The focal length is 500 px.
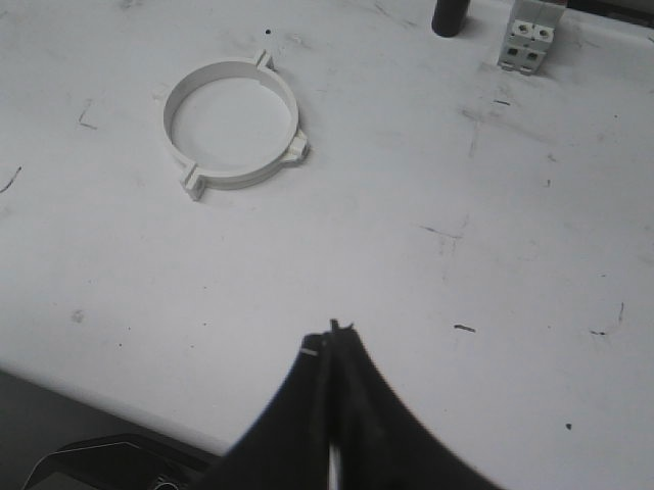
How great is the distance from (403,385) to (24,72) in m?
0.440

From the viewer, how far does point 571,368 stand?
1.199ft

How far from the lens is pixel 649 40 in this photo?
0.489 meters

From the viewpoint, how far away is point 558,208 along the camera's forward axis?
41.6 cm

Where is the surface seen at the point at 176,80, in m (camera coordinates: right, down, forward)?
(-0.130, -0.135, 0.446)

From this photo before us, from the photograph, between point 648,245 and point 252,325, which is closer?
point 252,325

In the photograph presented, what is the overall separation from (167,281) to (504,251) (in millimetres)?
266

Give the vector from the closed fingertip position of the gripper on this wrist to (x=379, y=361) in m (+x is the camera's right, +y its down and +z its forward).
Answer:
(0.038, 0.062, 0.251)

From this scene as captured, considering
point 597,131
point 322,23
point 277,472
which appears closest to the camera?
point 277,472

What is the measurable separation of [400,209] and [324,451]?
357mm

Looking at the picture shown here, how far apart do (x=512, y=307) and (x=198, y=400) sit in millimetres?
241

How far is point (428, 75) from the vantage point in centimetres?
47.2

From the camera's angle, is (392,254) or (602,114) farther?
(602,114)

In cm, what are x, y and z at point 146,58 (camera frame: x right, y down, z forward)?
(-16.8, -16.6, 48.1)

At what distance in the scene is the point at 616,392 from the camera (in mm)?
358

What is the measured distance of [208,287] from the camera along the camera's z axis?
0.390 metres

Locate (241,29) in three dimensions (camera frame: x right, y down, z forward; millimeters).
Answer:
(-81, -200, 497)

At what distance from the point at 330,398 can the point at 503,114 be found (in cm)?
42.2

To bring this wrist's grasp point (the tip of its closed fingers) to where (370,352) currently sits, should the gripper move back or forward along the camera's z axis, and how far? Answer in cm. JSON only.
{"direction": "forward", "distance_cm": 25.4}

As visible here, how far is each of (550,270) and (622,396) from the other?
10.0 centimetres

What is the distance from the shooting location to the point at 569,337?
0.374 meters

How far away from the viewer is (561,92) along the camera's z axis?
1.521 ft

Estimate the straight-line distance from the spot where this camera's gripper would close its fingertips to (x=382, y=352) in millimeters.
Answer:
263

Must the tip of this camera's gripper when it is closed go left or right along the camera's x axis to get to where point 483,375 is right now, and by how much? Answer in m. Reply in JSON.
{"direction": "right", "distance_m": 0.112}

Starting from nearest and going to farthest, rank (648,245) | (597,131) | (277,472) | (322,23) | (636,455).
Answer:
(277,472) → (636,455) → (648,245) → (597,131) → (322,23)

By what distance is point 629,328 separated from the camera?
0.377m

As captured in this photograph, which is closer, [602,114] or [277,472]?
[277,472]
